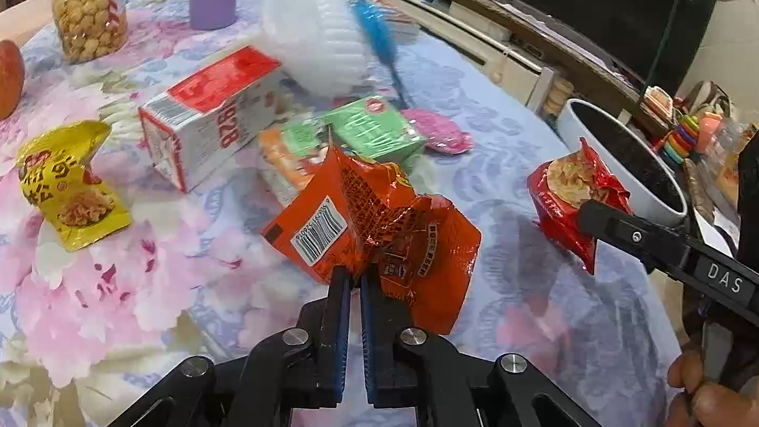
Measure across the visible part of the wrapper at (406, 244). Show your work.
True span ≈ 7.5 cm
Edges: (298, 194), (471, 275)
Span in the image = √((471 − 298)² + (275 − 194)²) = 191 px
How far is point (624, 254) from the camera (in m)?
0.192
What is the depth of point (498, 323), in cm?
14.7
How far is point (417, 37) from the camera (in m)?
0.393
